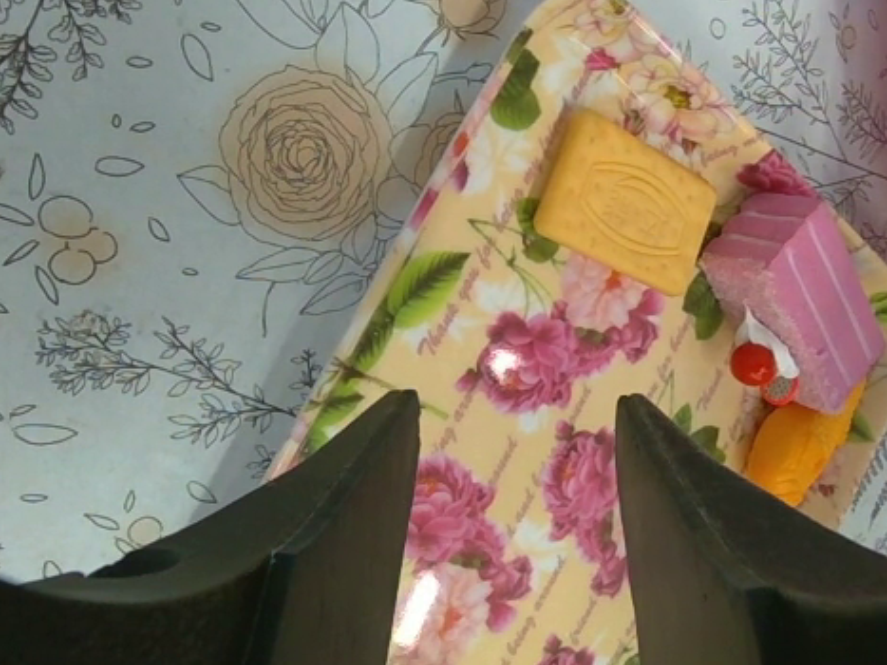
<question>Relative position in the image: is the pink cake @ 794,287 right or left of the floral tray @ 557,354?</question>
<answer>right</answer>
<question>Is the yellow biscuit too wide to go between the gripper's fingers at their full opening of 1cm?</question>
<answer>yes</answer>
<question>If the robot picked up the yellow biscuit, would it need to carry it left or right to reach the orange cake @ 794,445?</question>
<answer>right</answer>
